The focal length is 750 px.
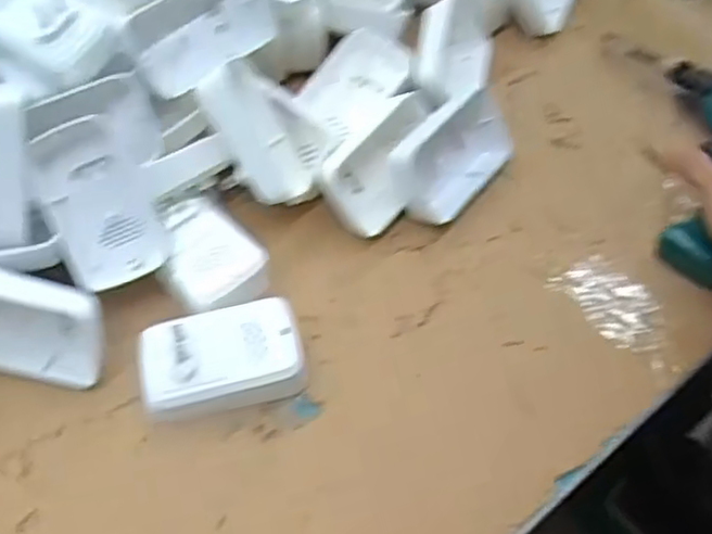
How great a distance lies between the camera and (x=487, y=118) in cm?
53.6

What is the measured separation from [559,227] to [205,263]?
0.235m

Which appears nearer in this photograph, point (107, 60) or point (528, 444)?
point (528, 444)

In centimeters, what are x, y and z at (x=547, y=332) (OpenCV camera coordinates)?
(11.6, 4.0, 46.0)

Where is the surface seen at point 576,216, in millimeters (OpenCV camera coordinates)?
(150, -34, 515)

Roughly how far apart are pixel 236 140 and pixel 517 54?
10.72 inches

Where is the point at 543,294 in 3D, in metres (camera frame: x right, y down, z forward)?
(0.117, 0.017, 0.476)

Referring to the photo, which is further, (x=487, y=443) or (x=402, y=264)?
(x=402, y=264)

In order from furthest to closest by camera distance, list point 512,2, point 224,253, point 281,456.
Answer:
point 512,2 → point 224,253 → point 281,456

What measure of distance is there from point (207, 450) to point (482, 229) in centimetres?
23.0

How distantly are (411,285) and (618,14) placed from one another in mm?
341

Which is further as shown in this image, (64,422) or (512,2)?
(512,2)

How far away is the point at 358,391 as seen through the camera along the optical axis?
445 millimetres

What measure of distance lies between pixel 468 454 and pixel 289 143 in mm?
236

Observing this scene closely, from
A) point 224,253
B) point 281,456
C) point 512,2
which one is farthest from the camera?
point 512,2

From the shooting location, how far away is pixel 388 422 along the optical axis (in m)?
0.436

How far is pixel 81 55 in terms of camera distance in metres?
0.472

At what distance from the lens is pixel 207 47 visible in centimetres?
52.8

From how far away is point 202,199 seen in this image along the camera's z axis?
48.9cm

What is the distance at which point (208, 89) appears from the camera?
45.5 centimetres

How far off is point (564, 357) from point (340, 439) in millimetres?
141

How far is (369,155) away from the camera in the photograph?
518 millimetres

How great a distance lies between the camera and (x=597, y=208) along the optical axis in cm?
52.0
